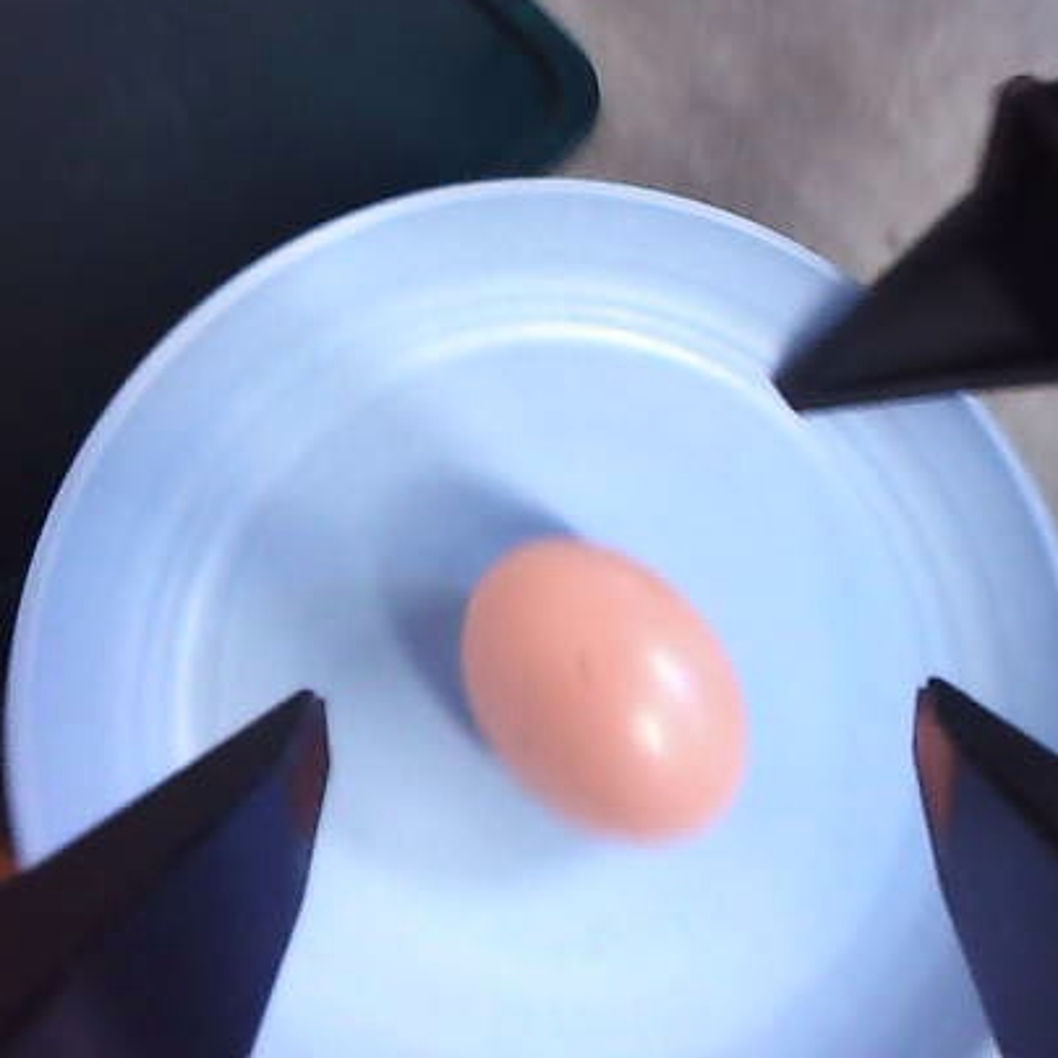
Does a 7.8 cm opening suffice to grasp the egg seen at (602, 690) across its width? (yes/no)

yes

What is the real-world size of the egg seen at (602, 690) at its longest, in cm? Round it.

6 cm

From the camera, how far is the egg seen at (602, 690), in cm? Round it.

20 cm

